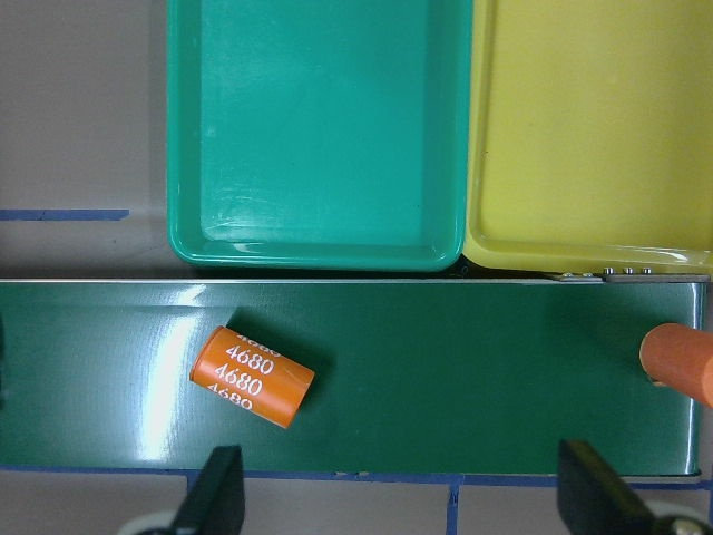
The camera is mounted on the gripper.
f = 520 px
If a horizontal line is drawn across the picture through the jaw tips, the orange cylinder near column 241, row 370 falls above it.
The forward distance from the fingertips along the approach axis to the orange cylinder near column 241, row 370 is 8 inches.
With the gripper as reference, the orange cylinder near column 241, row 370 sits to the left.
